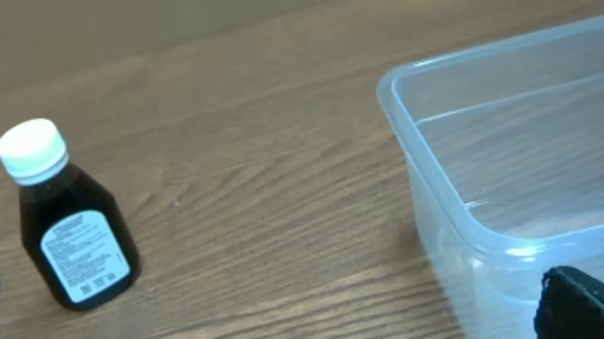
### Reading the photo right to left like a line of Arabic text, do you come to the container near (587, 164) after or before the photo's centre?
before

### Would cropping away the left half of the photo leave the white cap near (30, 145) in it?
no

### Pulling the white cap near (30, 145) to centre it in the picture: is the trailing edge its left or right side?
left

